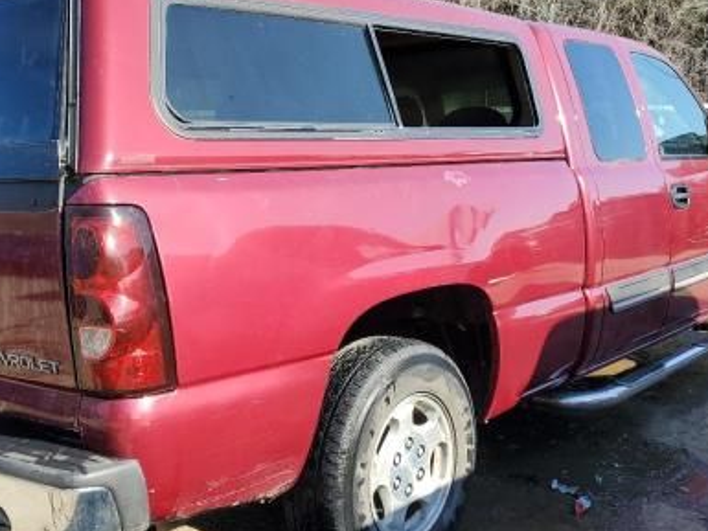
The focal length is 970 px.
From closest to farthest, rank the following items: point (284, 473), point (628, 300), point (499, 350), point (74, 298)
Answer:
1. point (74, 298)
2. point (284, 473)
3. point (499, 350)
4. point (628, 300)

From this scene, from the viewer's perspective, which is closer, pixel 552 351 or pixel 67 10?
pixel 67 10

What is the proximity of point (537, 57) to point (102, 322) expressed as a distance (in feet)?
8.36

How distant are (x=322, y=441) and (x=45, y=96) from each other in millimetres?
1343

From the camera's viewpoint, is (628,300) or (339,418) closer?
(339,418)

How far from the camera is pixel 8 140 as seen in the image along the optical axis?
2703mm

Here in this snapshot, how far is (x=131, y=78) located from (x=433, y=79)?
1929 millimetres

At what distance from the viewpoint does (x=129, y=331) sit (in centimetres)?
245

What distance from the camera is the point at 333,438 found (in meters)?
3.05

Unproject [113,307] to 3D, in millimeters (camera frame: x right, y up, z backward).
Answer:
(-612, -108, -2433)

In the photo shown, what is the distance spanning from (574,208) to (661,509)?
52.0 inches

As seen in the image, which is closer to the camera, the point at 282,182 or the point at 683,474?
the point at 282,182

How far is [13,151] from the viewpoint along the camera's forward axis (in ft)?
8.59

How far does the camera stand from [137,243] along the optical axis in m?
2.44

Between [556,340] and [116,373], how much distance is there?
2170 mm

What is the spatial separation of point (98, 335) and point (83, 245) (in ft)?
0.77

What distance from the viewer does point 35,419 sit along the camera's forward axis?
2618 millimetres

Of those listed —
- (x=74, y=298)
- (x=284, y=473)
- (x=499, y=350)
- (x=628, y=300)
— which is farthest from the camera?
(x=628, y=300)

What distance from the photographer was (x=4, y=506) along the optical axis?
250 centimetres

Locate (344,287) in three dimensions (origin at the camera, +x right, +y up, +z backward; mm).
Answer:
(-29, -68, -2968)

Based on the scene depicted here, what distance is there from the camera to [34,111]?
267 cm

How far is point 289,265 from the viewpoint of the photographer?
9.14ft

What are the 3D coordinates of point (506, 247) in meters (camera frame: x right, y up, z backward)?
(0.57, 0.07, -3.67)
